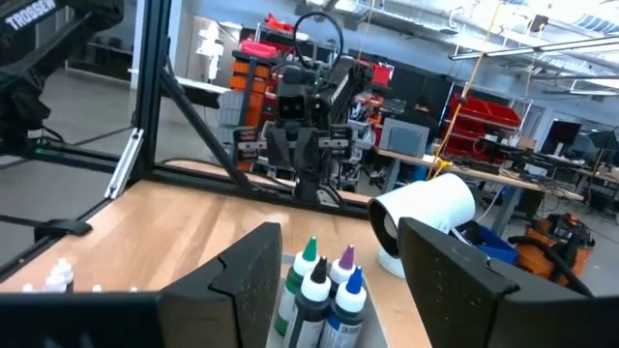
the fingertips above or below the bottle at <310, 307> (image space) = above
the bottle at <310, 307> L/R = left
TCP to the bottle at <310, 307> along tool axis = 5.2in
